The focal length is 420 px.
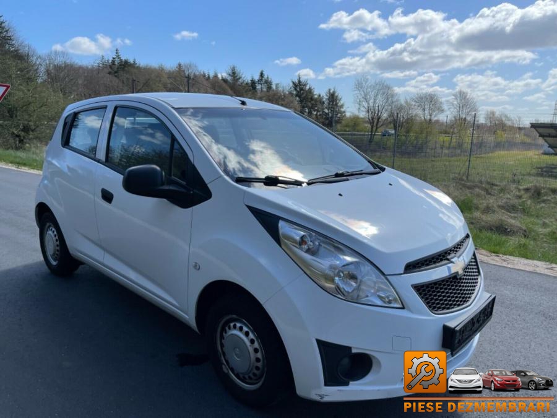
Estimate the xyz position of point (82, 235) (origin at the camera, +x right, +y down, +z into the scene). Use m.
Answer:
(-1.80, 0.24, 3.86)

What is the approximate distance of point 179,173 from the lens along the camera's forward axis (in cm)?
281

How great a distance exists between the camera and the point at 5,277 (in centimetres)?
456

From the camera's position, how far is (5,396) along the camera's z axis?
104 inches

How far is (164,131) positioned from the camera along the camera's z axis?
299 centimetres

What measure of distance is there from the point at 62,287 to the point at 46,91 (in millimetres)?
24541

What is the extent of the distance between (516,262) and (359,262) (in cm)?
431

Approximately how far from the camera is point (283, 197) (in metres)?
2.42

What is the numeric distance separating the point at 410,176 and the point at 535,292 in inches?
82.3

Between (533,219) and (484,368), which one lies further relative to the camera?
(533,219)

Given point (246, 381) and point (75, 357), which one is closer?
point (246, 381)

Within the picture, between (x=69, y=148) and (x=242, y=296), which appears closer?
(x=242, y=296)

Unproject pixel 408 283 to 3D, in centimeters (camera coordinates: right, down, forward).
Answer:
(65, 37, 210)

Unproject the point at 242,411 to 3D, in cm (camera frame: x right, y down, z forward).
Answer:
(-22, 121, 253)

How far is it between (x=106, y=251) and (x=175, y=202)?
3.90ft

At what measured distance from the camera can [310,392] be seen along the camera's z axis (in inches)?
84.2

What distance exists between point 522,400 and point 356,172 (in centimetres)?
186

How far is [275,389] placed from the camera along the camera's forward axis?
232 centimetres

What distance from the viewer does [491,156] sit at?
14.5 metres

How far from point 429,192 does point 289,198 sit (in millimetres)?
1269

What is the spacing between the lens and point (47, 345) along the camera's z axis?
3230 millimetres

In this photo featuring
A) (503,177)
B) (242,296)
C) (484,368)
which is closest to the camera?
(242,296)

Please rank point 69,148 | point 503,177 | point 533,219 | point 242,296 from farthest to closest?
point 503,177
point 533,219
point 69,148
point 242,296
